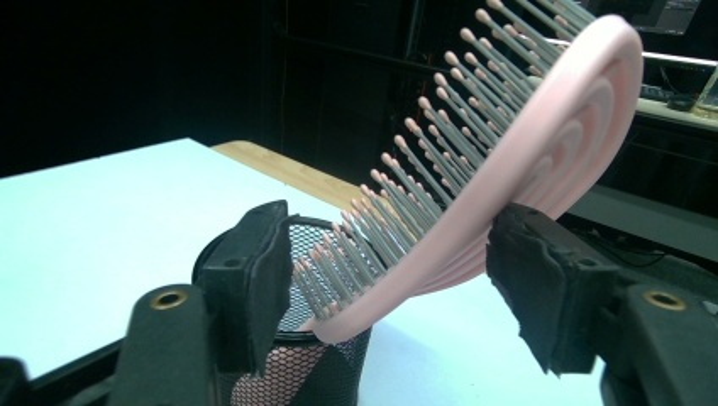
1. Is it the spot at [439, 339] or the spot at [693, 249] that's closer to the camera? Answer in a sentence.
Out of the spot at [439, 339] and the spot at [693, 249], closest to the camera is the spot at [439, 339].
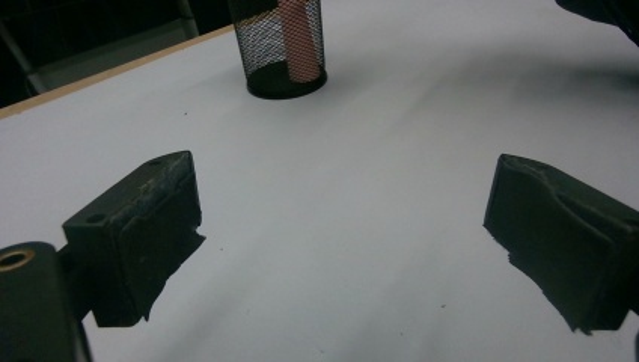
2. Is it the spot at [626, 202] or the spot at [217, 323] that's closer to the camera? Answer in a sentence.
Out of the spot at [626, 202] and the spot at [217, 323], closest to the camera is the spot at [217, 323].
